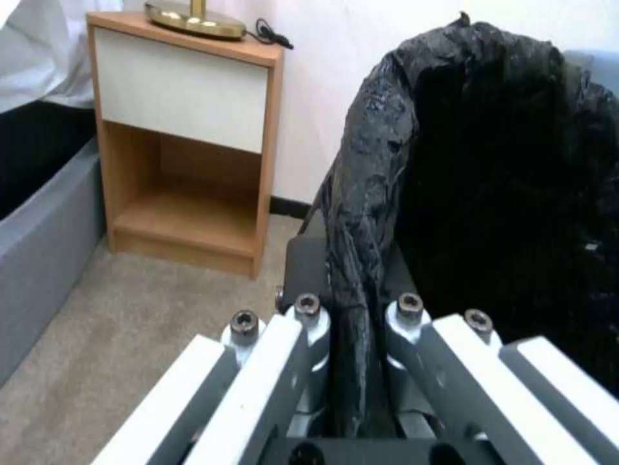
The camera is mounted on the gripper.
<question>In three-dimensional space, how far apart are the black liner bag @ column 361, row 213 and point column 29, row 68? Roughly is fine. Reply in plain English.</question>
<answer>It comes to 67 cm.</answer>
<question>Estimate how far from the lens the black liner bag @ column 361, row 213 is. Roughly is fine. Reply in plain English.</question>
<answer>It's about 10 cm away.</answer>
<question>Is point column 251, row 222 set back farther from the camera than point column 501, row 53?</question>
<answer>Yes</answer>
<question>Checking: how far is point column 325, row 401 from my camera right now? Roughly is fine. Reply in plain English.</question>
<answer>About 9 cm.</answer>
